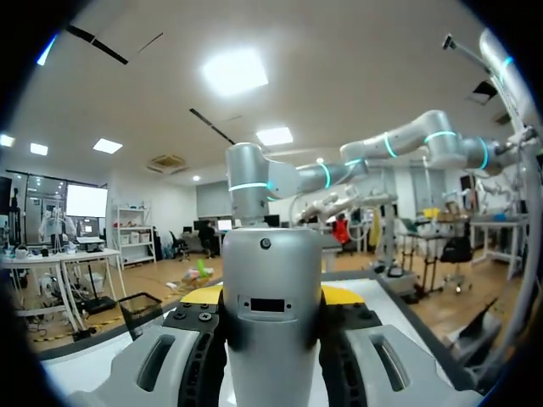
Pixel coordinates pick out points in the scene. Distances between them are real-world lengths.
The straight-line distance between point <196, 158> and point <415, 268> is 5.04 m.
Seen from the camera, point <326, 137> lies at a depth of 3.37 m.
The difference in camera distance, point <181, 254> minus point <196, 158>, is 1.02 m.
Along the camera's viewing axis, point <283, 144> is 3.65 m out.
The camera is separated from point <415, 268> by 2.18 m.
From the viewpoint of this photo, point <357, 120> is 2.65 m away.
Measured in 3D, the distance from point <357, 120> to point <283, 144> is 1.63 m.
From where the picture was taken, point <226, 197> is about 5.68 m away.
